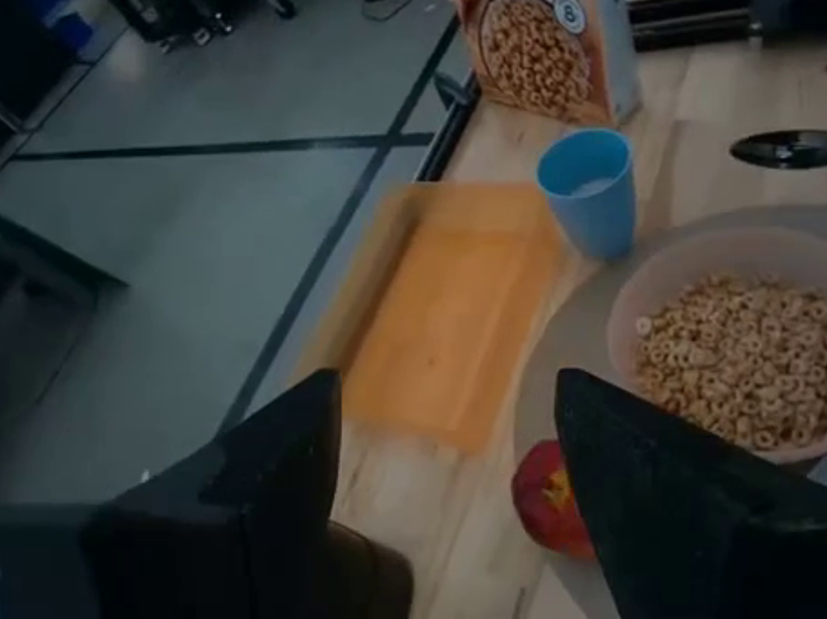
Prompt: How wide does the hand have to open to take the light-blue cup @ <584, 166> in centimetres? Just the number.
Response: 6.9

Prompt: Depth-wise, the pink bowl @ <749, 253> or the cereal box @ <542, 11>: which comes first?
Response: pink bowl

Prompt: From the camera, how far is the light-blue cup @ <584, 166> in centimetres? Just the number.
Response: 52.2

